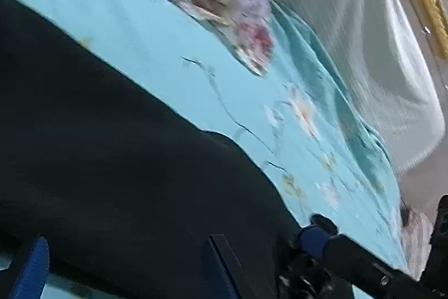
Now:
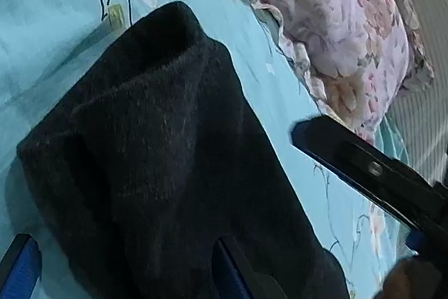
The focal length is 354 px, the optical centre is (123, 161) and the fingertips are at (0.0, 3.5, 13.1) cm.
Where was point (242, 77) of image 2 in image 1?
[57, 0]
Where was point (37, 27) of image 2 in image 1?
out of view
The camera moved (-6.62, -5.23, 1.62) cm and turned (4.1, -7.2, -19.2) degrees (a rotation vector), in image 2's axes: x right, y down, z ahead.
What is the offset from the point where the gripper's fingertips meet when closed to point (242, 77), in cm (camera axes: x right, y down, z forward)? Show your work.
In image 1: (57, 0)
Lens distortion: too large to triangulate
Depth by eye: about 26.5 cm
Right of the camera: about 9.5 cm
Down from the camera: about -6.7 cm
From the fingertips = (right, down, depth) - fingertips = (9.5, -6.7, 26.5) - (0.0, 3.5, 13.1) = (9.5, -10.2, 13.4) cm
Between the fingers? no
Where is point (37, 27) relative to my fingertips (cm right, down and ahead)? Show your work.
In image 1: out of view, so can't triangulate
Depth by eye: about 12.9 cm
Right of the camera: about -3.4 cm
Down from the camera: about -5.3 cm
From the fingertips = (right, down, depth) - fingertips = (-3.4, -5.3, 12.9) - (0.0, 3.5, 13.1) = (-3.4, -8.8, -0.2) cm
Between the fingers? no
